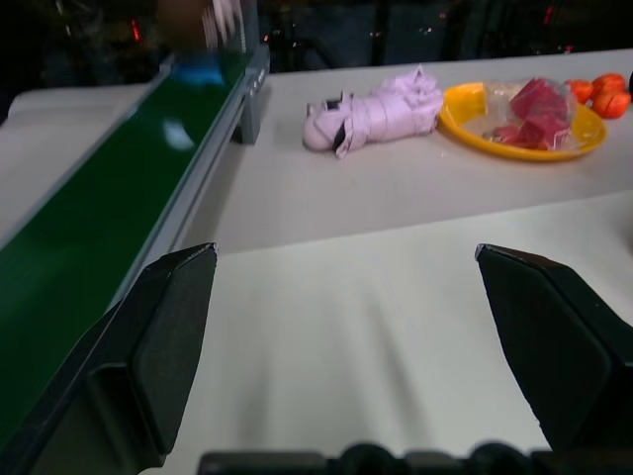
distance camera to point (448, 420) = 8 inches
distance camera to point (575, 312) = 3 inches
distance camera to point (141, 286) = 3 inches
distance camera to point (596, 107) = 20 inches
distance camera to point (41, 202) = 9 inches
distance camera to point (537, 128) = 16 inches
